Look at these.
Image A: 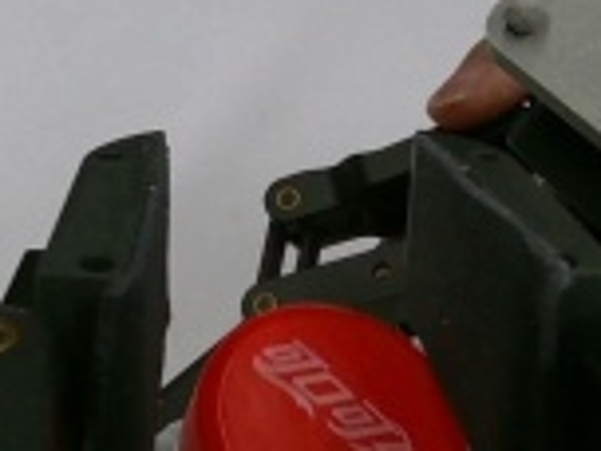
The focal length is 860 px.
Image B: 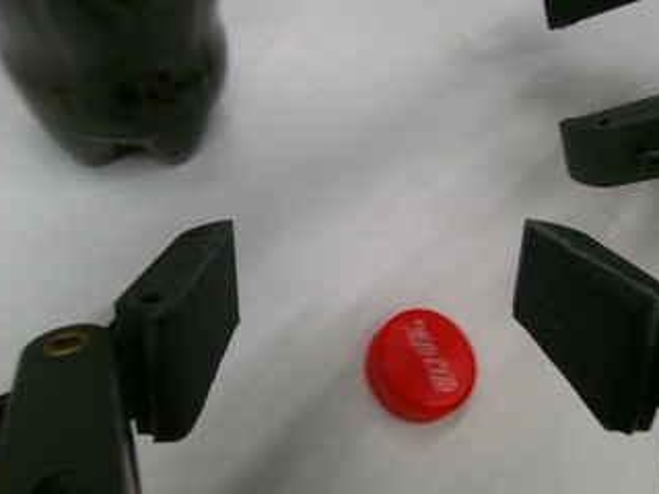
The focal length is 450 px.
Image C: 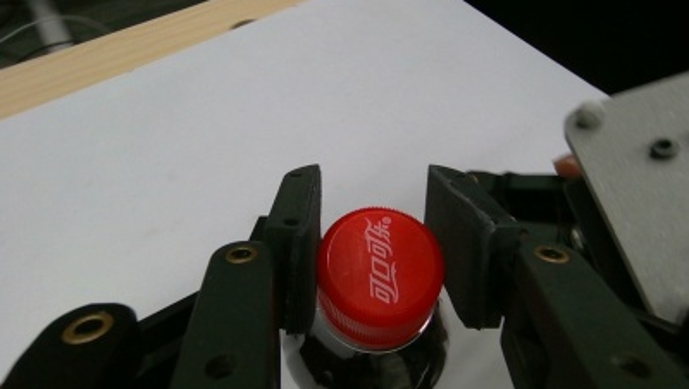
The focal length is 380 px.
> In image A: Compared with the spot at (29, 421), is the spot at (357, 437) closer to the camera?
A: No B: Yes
A: No
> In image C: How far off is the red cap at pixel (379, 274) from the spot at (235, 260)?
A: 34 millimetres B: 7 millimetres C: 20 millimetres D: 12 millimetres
A: 34 millimetres
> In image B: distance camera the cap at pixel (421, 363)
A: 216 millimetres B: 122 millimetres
B: 122 millimetres
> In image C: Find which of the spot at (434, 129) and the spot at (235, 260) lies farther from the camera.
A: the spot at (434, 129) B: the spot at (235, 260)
A: the spot at (434, 129)
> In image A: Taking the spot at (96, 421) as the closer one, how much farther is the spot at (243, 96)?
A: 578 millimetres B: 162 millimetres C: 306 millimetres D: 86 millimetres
C: 306 millimetres
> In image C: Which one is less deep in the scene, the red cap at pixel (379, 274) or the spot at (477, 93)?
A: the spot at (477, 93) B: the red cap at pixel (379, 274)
B: the red cap at pixel (379, 274)
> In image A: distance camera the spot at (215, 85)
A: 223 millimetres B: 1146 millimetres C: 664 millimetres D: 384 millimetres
D: 384 millimetres
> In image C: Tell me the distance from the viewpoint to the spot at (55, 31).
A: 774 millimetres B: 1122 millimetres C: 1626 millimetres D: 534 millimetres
B: 1122 millimetres
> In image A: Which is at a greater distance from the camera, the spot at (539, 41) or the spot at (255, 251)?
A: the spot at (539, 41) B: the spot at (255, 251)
B: the spot at (255, 251)
